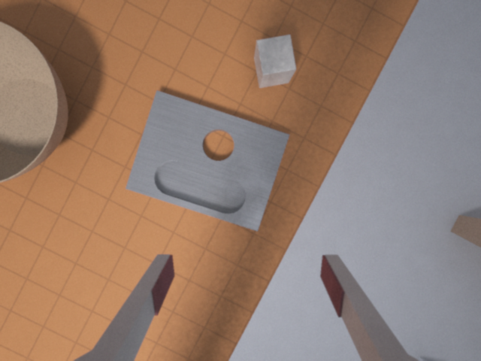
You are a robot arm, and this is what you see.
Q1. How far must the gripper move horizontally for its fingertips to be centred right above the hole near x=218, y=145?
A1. Approx. 3.5 inches

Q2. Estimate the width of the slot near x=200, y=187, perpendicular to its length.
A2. Approx. 1.8 inches

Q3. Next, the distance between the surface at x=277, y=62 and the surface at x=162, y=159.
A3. Approx. 7.3 inches

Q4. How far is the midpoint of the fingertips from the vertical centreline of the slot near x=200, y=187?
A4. Approx. 2.4 inches

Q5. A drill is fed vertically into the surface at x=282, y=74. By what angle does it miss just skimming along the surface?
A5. Approx. 1°

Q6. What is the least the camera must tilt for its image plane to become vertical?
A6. Approx. 88°

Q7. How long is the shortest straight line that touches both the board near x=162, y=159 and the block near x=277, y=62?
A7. Approx. 1.9 inches

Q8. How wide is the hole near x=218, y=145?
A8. Approx. 1.6 inches

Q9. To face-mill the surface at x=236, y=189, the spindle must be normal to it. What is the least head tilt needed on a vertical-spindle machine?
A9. Approx. 0°

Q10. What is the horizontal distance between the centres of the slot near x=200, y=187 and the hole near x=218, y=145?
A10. Approx. 2.4 inches

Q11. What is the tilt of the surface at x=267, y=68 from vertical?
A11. Approx. 89°

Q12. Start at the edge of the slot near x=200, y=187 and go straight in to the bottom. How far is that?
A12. Approx. 0.4 inches

